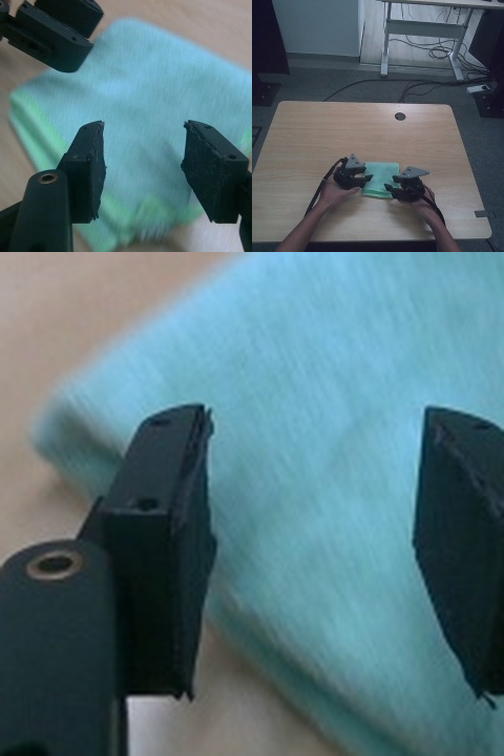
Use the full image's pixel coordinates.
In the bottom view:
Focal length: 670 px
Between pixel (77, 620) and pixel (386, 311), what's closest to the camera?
pixel (77, 620)
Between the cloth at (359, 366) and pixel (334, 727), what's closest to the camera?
pixel (334, 727)
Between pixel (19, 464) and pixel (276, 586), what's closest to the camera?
pixel (276, 586)
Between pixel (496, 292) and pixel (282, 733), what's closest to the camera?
pixel (282, 733)
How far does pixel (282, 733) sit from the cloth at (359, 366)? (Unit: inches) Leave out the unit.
3.1
